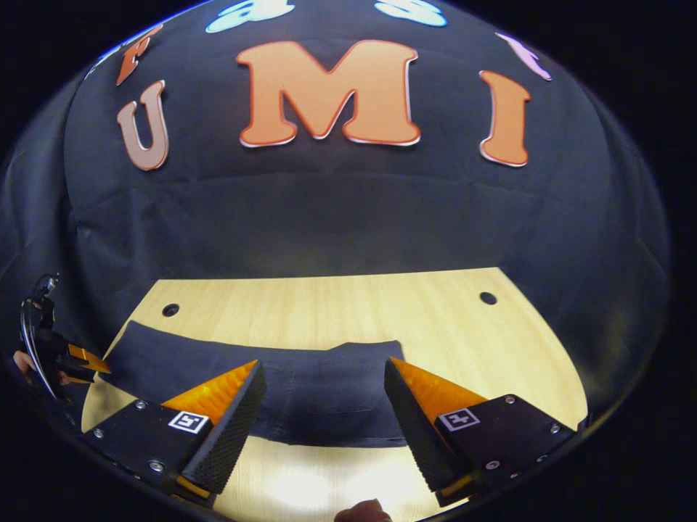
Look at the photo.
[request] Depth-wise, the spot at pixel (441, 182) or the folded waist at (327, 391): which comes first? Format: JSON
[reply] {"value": "folded waist at (327, 391)"}
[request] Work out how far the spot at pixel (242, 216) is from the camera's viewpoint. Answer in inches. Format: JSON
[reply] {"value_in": 20.6}
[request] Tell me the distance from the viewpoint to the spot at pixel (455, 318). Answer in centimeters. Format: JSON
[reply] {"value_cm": 49.9}
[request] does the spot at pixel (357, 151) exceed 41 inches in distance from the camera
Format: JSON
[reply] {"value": false}
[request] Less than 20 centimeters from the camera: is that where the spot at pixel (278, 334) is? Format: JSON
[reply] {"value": false}
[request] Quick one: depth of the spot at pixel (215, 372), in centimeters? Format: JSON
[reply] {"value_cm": 33.0}
